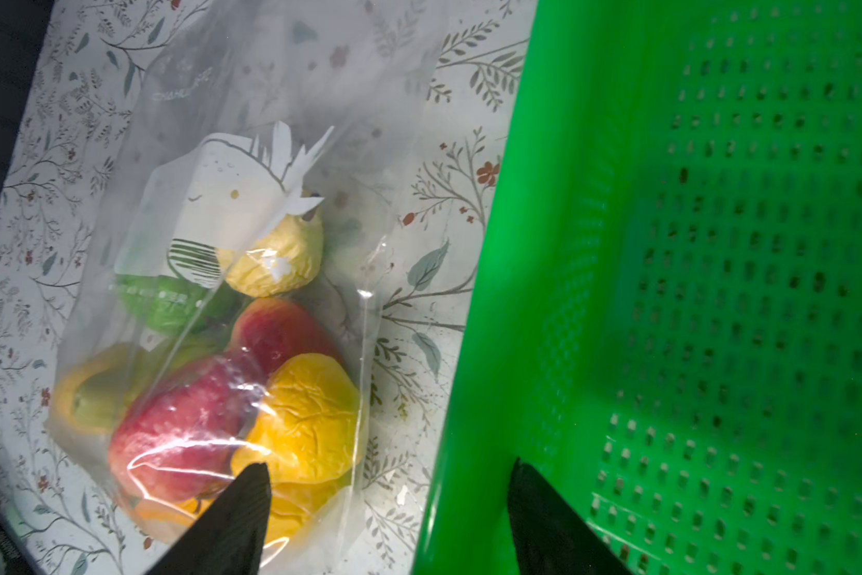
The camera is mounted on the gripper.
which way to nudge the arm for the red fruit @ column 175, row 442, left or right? Left
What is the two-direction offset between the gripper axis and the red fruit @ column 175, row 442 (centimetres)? Left: 8.7 centimeters; down: 3.3 centimeters
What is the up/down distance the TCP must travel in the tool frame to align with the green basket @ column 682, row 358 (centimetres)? Up: 0.2 centimeters
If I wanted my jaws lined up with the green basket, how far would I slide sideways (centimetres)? Right: 11.6 centimeters
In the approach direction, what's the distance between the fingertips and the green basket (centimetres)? 4.6 centimeters
